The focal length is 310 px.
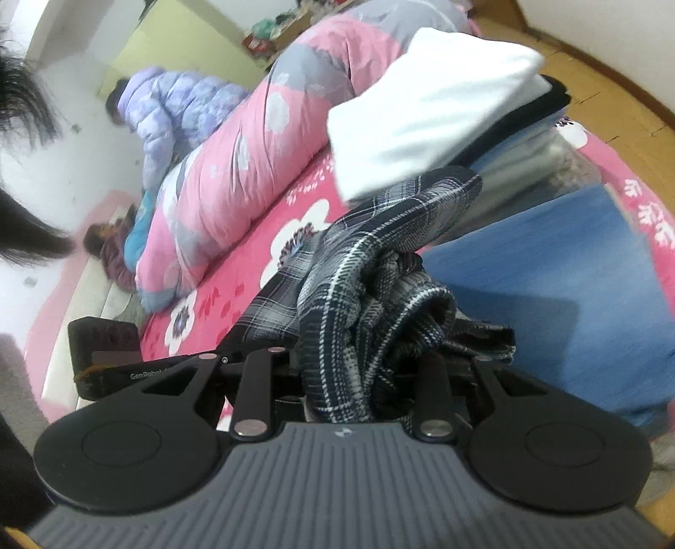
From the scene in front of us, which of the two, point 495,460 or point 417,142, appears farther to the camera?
point 417,142

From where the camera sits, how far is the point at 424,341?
3.72 inches

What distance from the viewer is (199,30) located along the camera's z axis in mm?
1459

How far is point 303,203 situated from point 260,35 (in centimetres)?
180.0

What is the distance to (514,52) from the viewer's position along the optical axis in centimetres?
19.9

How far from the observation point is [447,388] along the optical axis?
7.4 centimetres

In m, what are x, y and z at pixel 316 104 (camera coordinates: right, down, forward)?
(-0.063, -0.403, 0.682)

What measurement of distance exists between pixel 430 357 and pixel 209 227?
840 mm

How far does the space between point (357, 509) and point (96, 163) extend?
241.9cm

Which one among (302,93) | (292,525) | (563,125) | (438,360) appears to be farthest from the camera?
(302,93)

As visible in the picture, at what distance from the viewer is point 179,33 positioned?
143.9cm

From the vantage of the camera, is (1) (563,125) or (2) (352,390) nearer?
(2) (352,390)

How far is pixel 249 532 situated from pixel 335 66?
0.82m

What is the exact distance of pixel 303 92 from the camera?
66.3cm

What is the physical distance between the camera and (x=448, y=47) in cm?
27.1

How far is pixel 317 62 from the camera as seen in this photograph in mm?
645

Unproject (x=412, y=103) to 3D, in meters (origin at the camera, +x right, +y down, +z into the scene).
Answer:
(0.067, -0.164, 0.270)

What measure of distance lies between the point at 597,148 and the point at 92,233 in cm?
205.0

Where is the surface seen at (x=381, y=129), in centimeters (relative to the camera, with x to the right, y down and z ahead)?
(3.8, -14.2, 29.0)

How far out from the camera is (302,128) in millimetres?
703

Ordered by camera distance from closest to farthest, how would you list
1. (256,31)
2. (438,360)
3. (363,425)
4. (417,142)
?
1. (363,425)
2. (438,360)
3. (417,142)
4. (256,31)

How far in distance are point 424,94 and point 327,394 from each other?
0.29m

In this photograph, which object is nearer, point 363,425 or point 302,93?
point 363,425
